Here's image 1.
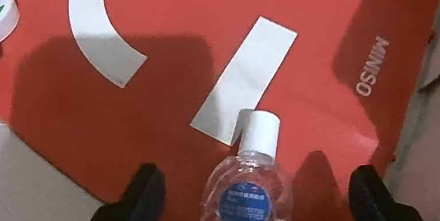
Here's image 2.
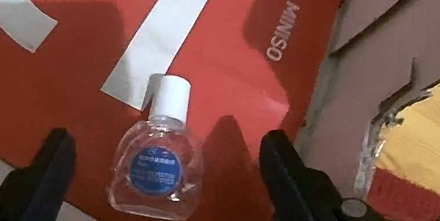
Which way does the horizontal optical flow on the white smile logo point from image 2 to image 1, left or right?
right
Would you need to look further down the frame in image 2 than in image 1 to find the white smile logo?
no
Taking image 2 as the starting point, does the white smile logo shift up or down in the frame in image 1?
down
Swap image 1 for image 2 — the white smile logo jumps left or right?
left
